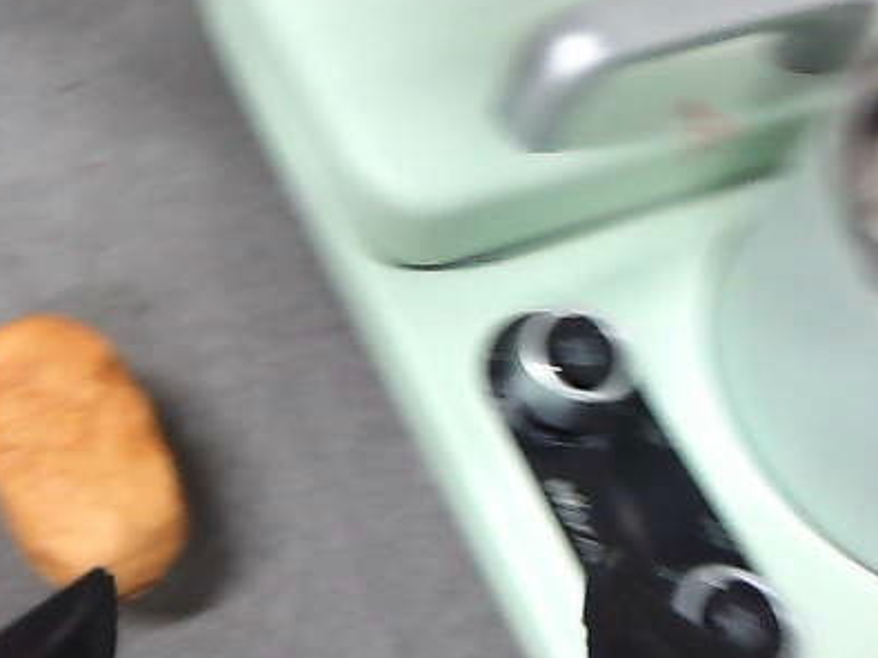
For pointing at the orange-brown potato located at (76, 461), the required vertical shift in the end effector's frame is down.
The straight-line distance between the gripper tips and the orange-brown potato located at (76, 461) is 19 centimeters.
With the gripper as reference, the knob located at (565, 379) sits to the right.
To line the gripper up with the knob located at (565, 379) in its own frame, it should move 6 centimeters to the right and 4 centimeters down.
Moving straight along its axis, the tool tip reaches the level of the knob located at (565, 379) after 17 centimeters.
